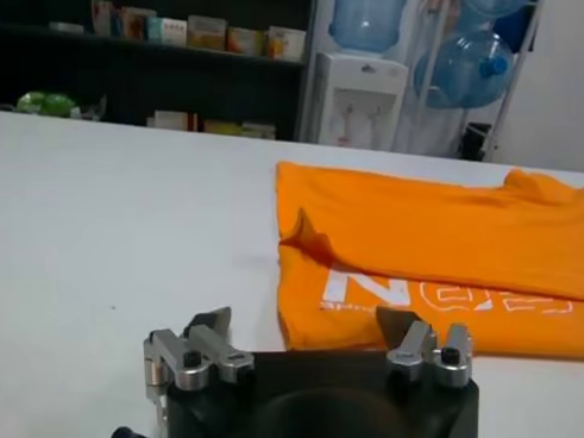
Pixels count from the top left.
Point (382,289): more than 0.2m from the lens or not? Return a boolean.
True

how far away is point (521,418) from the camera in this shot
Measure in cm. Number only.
20.1

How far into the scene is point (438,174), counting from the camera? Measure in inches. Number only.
21.9

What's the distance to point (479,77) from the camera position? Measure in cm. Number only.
136.8

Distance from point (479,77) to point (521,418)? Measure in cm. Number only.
141.7

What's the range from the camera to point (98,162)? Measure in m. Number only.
0.437

